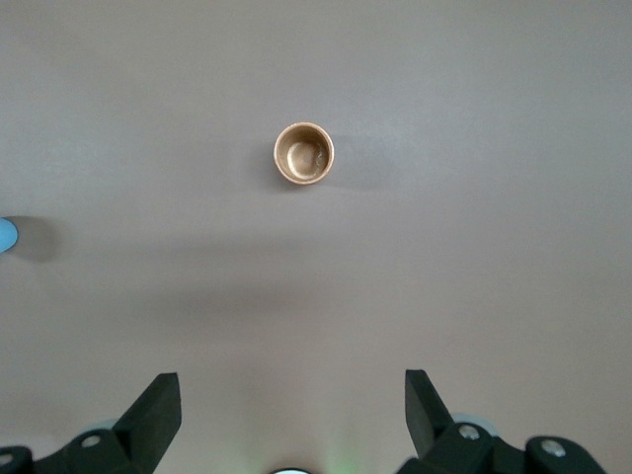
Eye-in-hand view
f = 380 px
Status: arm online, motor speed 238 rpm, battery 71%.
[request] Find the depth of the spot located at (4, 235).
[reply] 62.3 cm.
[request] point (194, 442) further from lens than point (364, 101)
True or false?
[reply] True
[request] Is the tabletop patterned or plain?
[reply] Plain, with faint smudges
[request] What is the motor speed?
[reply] The motor speed is 238 rpm.
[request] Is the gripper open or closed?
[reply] It's open
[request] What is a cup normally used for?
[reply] Holding drinks
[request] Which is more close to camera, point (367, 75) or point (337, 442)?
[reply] Point (367, 75) is closest.
